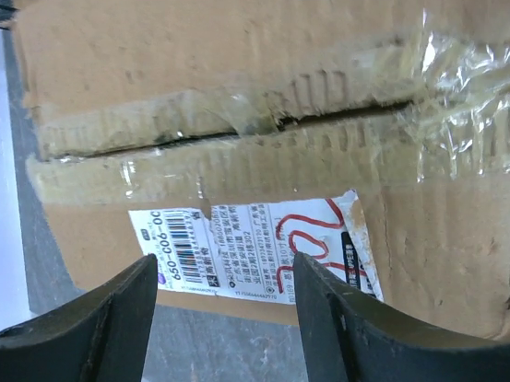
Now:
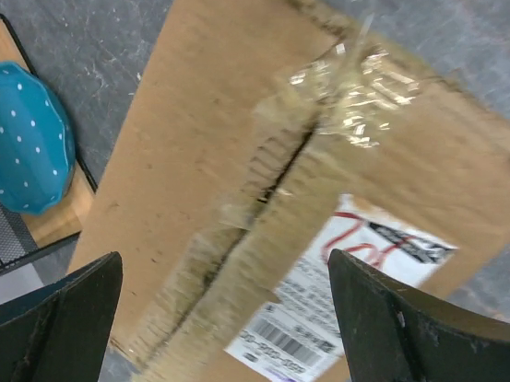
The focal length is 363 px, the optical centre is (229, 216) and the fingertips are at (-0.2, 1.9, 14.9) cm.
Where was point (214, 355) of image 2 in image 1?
[116, 206]
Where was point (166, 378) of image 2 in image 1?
[59, 185]
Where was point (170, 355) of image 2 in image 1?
[76, 170]
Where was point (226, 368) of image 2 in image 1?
[118, 224]
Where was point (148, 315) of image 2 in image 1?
[83, 118]
